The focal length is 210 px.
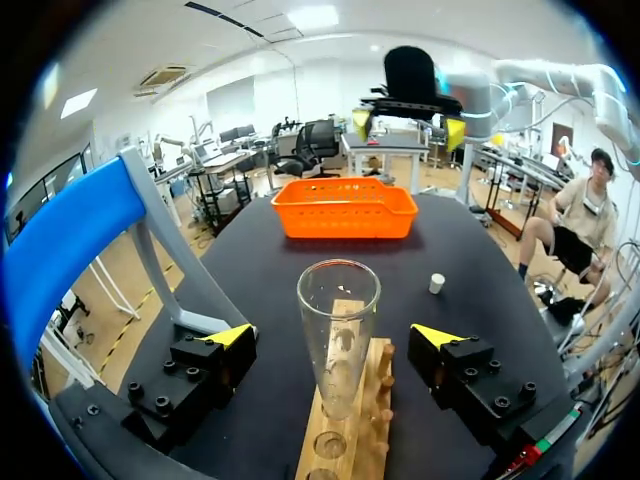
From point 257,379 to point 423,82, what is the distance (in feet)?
1.403

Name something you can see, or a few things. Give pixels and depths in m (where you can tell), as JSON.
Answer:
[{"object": "wooden rack", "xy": [372, 401], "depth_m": 0.173}, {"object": "upright tube", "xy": [339, 331]}]

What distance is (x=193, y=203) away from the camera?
8.464 feet

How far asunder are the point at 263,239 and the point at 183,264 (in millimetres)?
292

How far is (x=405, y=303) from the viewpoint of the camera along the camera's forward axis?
295mm

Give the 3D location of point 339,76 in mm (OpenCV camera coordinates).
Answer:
(210, -3990, 3666)

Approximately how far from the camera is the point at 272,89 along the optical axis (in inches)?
157.02

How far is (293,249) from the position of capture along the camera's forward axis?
0.425 meters

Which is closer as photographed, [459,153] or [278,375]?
[278,375]

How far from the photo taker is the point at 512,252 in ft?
4.813

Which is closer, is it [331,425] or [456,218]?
[331,425]

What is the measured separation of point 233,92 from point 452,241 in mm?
6178

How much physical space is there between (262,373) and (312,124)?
2.639m

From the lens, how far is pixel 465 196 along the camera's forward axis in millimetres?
2001

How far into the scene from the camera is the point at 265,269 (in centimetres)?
38.0

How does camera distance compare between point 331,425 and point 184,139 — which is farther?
point 184,139

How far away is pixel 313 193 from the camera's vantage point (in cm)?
52.4

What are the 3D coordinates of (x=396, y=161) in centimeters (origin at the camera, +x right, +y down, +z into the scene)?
(138.8, -186.1, 403.6)
